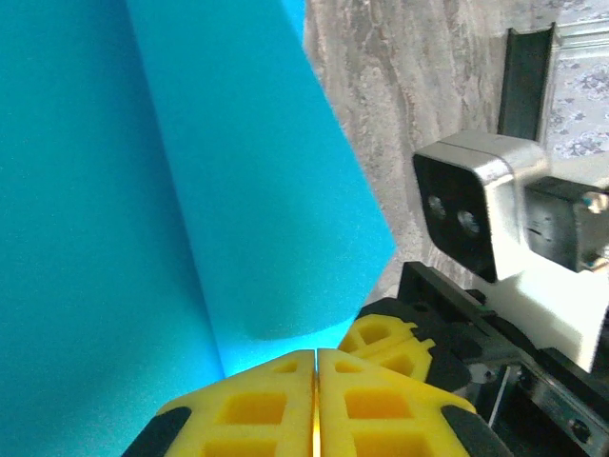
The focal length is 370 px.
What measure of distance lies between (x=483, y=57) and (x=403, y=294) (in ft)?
0.888

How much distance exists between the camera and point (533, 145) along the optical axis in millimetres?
107

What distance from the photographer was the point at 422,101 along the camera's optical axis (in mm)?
227

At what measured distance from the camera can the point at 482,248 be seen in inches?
4.64

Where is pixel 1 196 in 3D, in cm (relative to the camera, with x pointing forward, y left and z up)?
(6.0, 5.0, 0.5)

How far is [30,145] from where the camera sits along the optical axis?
61 mm

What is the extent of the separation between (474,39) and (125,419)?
1.121 feet

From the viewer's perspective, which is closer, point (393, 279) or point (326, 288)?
point (326, 288)

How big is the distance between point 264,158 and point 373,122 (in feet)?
0.391

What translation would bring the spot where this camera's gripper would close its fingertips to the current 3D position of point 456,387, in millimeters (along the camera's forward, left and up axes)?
(16, -42, -11)

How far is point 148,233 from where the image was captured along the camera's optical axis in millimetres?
75

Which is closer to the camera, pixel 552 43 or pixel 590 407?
pixel 590 407

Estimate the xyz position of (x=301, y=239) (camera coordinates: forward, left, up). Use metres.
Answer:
(0.080, 0.002, -0.002)

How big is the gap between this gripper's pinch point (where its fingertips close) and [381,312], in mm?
59

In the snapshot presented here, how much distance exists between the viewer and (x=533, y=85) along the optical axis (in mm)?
410

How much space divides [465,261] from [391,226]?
0.084m

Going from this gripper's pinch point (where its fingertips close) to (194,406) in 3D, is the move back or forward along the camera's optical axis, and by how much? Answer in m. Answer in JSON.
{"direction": "back", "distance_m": 0.029}

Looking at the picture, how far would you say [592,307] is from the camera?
11.7 centimetres

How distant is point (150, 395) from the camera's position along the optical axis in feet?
0.270

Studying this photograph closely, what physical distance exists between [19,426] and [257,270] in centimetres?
5.3

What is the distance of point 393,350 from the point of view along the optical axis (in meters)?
0.125

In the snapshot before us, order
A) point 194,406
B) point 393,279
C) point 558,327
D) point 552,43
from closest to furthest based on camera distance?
point 194,406 < point 558,327 < point 393,279 < point 552,43

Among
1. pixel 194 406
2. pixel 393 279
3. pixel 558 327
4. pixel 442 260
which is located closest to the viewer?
pixel 194 406

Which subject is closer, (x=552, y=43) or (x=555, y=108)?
(x=552, y=43)

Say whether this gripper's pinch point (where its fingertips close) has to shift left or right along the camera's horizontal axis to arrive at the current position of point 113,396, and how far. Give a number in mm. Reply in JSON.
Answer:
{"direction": "left", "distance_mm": 42}

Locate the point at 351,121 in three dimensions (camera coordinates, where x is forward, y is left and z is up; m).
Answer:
(0.160, -0.018, 0.046)
